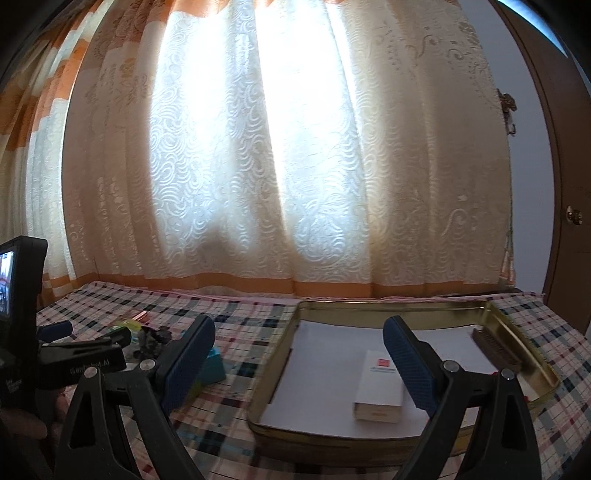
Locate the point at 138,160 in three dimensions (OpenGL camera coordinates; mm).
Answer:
(-333, 196, -358)

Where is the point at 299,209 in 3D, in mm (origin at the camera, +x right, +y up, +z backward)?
(2, 74, -374)

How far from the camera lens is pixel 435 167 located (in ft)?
1.029

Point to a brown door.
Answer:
(565,185)

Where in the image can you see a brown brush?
(496,349)

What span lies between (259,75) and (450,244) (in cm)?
46.0

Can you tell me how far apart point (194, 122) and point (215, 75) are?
106mm

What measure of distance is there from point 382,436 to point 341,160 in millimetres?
359

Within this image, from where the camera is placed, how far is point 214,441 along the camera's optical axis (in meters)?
0.137

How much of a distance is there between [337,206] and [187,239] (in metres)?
0.305

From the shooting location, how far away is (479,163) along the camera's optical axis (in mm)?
291

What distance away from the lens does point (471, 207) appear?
0.320 meters

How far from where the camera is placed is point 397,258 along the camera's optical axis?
1.239 ft

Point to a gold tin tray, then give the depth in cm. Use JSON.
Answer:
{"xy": [461, 308], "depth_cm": 25.7}

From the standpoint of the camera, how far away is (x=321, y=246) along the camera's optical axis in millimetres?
385

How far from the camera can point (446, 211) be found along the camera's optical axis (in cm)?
33.3

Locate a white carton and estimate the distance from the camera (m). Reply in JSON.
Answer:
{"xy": [381, 386], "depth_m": 0.165}

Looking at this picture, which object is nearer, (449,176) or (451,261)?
(449,176)

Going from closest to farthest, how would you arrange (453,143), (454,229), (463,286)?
(453,143)
(454,229)
(463,286)

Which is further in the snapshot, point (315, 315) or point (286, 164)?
point (286, 164)

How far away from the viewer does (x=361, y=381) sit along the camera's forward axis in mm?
174
